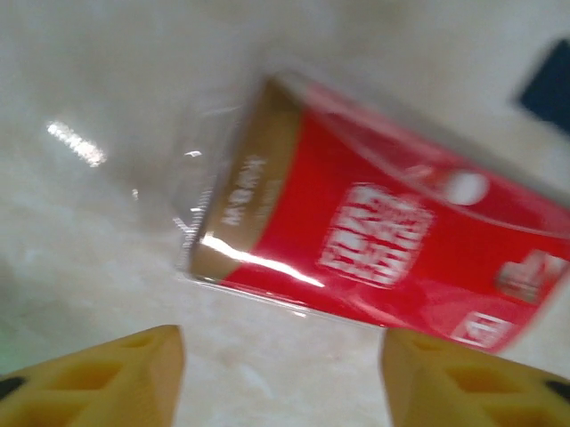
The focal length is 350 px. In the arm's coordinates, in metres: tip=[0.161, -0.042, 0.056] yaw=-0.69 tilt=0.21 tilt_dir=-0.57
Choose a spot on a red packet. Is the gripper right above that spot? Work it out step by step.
Red packet: pixel (392, 240)
Spot straight below the gripper: (259, 264)
Offset right in the image ~ 0.052 m
Offset up in the image ~ 0.005 m
Image right, in the arm's axes = (cos(yaw), sin(yaw)) = (cos(-0.69), sin(-0.69)) = (0.771, -0.637)
Image up, in the arm's axes = (-sin(yaw), cos(yaw)) = (0.637, 0.771)
Move = offset right * image right + offset up * image up = 0.052 * (0.771, -0.637) + 0.005 * (0.637, 0.771) = (0.043, -0.029) m
Target = tip + move = (0.161, -0.042) + (0.043, -0.029) = (0.204, -0.071) m
Length of the move = sqrt(0.043**2 + (-0.029)**2) = 0.052 m
Lined up (within 0.02 m)? 0.052 >= 0.02, so no
